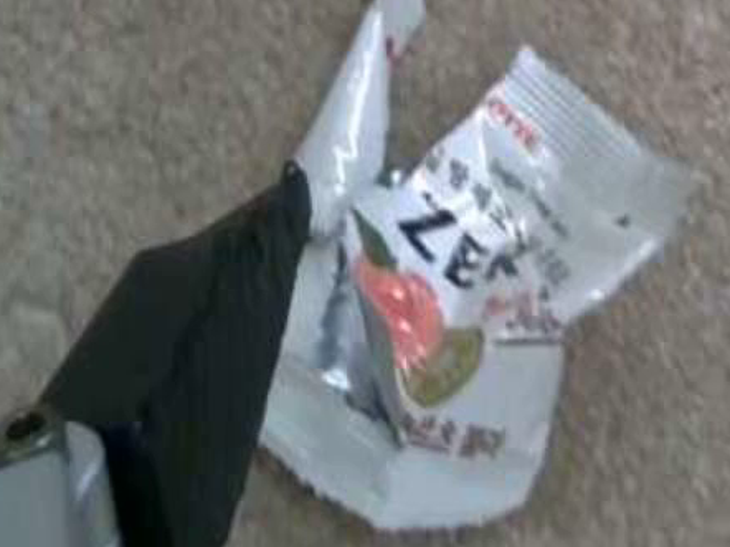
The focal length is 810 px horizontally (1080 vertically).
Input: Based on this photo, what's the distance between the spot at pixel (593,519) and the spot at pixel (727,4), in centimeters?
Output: Estimated: 11.0 cm.
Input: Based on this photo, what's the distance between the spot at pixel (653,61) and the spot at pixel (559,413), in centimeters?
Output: Estimated: 7.3 cm.
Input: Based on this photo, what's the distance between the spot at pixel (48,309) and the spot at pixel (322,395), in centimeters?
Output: Estimated: 5.4 cm.
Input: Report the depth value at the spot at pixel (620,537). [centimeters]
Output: Approximately 17.4 cm.
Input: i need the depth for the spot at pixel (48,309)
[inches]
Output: It's 6.6 in away.
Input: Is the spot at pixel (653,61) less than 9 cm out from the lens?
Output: no
